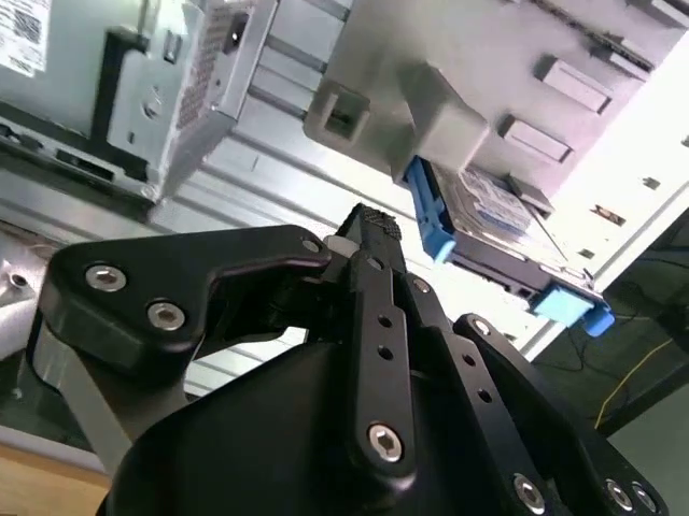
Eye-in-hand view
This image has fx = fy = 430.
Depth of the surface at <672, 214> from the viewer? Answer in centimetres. 38
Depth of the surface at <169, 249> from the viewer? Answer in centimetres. 9
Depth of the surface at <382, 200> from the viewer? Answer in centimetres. 38
